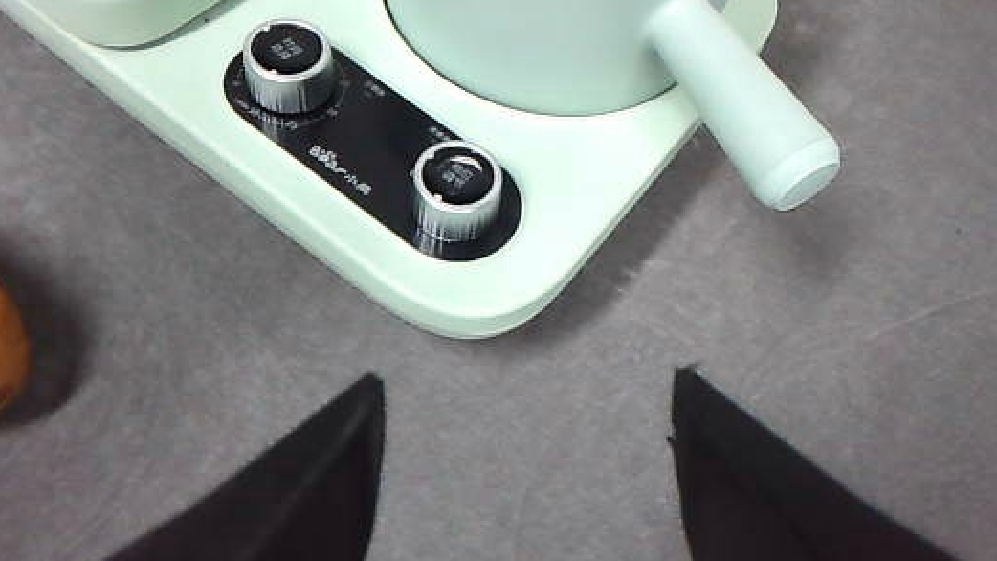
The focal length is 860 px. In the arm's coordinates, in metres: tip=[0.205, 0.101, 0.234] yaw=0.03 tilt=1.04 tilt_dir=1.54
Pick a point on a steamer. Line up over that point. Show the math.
Steamer: at (531, 8)
Spot straight below the gripper: below the image
Error right in the image ≈ 0.010 m
Error up in the image ≈ 0.193 m
Image right, in the arm's axes = (cos(yaw), sin(yaw)) = (cos(0.03), sin(0.03)) = (1.000, 0.030)
Image up, in the arm's axes = (-sin(yaw), cos(yaw)) = (-0.030, 1.000)
Move = error right × image right + error up × image up = 0.010 × (1.000, 0.030) + 0.193 × (-0.030, 1.000) = (0.004, 0.193) m
New position = tip + move = (0.205, 0.101) + (0.004, 0.193) = (0.209, 0.294) m
Distance to move = √(0.004² + 0.193²) = 0.193 m
Lined up to begin with (within 0.02 m)? 0.193 ≥ 0.02, so no
